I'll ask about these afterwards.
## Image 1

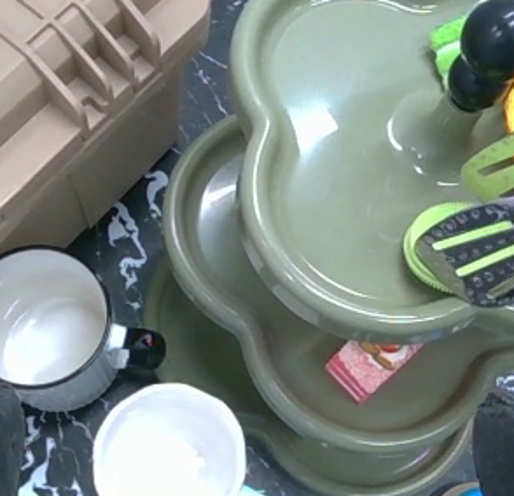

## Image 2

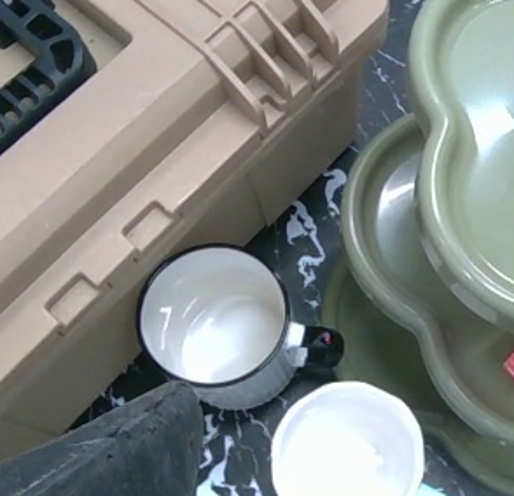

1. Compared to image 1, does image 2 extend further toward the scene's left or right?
left
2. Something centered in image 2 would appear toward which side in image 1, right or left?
left
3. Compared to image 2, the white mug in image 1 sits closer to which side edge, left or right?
left
